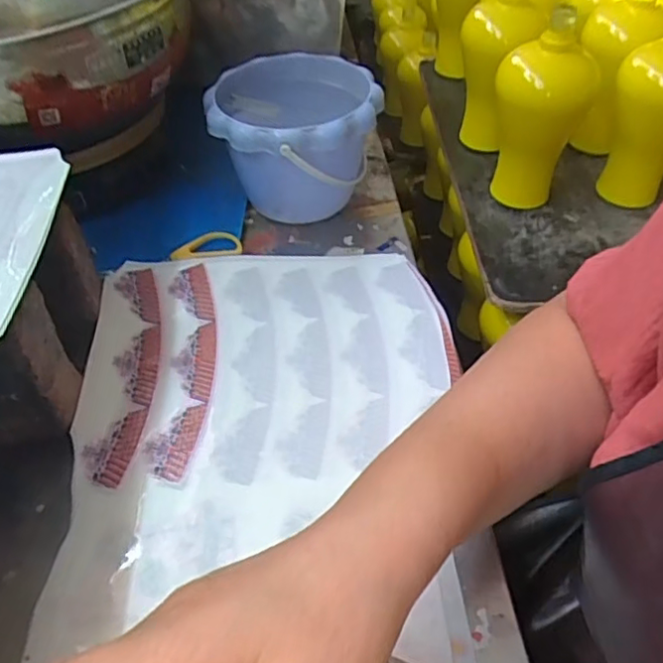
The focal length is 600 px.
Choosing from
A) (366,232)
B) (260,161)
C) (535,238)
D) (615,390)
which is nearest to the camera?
(615,390)

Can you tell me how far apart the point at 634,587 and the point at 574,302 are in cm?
16.0

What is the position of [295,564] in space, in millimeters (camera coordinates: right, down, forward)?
(-13, 83, 214)

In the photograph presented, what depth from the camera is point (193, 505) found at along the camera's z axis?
0.388 meters

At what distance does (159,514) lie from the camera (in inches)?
15.19

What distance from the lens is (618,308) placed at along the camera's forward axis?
0.966 feet

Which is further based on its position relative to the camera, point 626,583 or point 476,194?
point 476,194

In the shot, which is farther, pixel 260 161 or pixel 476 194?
pixel 476 194

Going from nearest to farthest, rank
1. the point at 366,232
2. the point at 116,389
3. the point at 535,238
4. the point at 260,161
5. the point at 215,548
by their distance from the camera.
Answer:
the point at 215,548 < the point at 116,389 < the point at 260,161 < the point at 366,232 < the point at 535,238

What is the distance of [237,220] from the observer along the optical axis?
596mm

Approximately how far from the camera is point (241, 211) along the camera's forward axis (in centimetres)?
59.7

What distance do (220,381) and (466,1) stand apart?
68.7cm

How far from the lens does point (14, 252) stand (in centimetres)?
36.2

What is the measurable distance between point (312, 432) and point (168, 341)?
0.490 feet

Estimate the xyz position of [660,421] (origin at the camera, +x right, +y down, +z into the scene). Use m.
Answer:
(0.131, 0.036, 0.239)

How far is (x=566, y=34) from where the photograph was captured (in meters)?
0.574

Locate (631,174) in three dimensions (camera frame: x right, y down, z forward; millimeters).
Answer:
(350, -184, 704)

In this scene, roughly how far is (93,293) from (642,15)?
0.672m

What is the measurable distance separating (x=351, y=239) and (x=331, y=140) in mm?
105

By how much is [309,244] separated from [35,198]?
0.791ft

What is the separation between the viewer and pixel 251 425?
43.1cm

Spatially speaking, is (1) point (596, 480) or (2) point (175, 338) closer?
(1) point (596, 480)

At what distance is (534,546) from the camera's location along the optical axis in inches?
18.04
